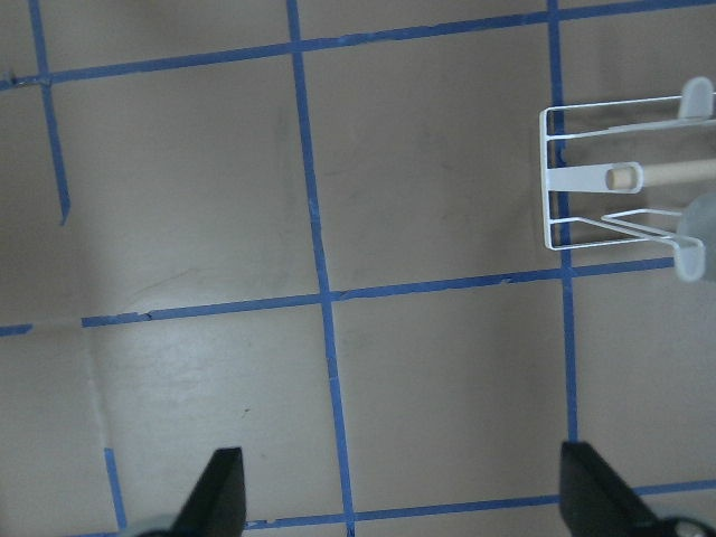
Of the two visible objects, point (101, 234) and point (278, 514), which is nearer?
point (101, 234)

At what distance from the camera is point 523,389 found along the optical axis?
1.729ft

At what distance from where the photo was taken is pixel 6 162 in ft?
1.665

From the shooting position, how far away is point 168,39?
1.599 feet

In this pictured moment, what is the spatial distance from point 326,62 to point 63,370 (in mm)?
409

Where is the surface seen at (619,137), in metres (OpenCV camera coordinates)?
(0.244, -0.124, 0.490)

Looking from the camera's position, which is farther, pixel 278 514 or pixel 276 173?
pixel 278 514

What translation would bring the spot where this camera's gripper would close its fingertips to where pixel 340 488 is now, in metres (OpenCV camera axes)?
(-0.032, 0.174, 0.387)

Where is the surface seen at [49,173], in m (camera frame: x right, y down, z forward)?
(-0.304, -0.093, 0.508)

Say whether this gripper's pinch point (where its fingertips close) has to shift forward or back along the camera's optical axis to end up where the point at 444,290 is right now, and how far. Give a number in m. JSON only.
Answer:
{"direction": "forward", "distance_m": 0.355}

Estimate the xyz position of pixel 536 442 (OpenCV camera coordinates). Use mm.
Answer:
(181, 179, 535)

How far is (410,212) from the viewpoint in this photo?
505 millimetres

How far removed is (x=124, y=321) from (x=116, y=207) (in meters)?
0.115

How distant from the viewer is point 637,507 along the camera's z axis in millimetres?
111

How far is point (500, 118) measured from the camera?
1.608ft

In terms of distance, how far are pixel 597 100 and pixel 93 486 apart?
644 mm

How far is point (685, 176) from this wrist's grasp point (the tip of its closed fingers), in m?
0.277

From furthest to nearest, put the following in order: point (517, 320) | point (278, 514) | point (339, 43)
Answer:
1. point (278, 514)
2. point (517, 320)
3. point (339, 43)

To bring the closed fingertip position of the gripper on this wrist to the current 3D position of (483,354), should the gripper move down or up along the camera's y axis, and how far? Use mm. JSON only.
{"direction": "down", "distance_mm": 28}

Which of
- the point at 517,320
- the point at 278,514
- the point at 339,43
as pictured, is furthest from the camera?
the point at 278,514

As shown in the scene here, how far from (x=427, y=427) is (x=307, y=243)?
226 millimetres

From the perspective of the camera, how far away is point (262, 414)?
538 mm

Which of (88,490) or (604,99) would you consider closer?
(604,99)

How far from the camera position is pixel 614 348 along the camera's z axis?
518 millimetres

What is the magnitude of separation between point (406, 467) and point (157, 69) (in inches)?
18.30

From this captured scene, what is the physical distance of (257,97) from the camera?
49.3cm

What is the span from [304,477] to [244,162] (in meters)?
0.329
